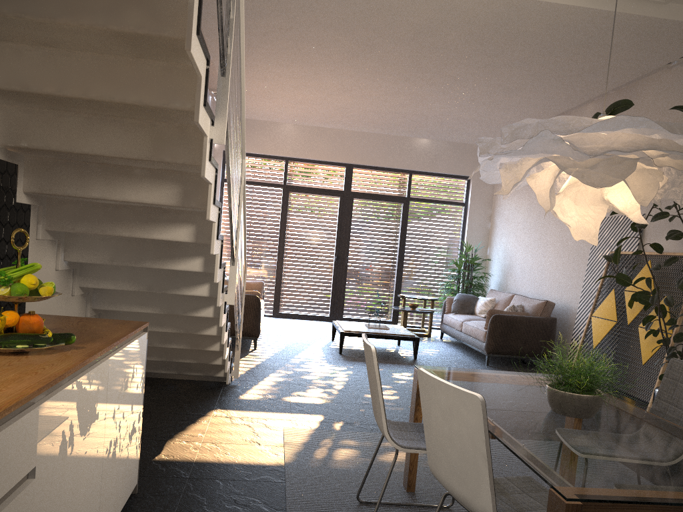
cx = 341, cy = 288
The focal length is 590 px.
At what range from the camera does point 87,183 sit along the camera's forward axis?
110 inches

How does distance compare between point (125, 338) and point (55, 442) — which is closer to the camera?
point (55, 442)

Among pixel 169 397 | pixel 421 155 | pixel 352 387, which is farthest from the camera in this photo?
pixel 421 155

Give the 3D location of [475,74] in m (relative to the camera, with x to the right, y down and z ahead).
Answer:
(1.49, -2.39, 6.60)

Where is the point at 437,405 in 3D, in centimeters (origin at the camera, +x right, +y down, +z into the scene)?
(34, 42, 210)

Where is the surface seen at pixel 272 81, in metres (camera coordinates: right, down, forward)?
(-0.89, -2.67, 7.60)

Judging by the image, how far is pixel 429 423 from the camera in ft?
7.26

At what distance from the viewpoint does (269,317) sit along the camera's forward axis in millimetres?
10799

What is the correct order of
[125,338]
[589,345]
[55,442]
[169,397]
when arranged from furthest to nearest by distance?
1. [589,345]
2. [169,397]
3. [125,338]
4. [55,442]

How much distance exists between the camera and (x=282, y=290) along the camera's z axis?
35.6ft

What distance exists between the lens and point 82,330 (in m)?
2.57

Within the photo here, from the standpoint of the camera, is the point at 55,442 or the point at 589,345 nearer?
the point at 55,442

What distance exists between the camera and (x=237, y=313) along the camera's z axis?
4754 mm

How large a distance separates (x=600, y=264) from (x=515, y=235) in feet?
9.34

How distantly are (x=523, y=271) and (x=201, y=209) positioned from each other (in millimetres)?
7392

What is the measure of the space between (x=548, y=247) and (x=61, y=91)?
24.8ft

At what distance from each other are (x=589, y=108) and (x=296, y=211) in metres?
5.17

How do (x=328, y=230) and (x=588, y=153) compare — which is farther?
(x=328, y=230)

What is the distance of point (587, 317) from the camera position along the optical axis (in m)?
7.12

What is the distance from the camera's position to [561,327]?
26.3ft

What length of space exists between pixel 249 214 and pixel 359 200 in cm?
202

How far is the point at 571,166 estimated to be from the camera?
2223 millimetres

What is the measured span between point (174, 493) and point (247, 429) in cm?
116
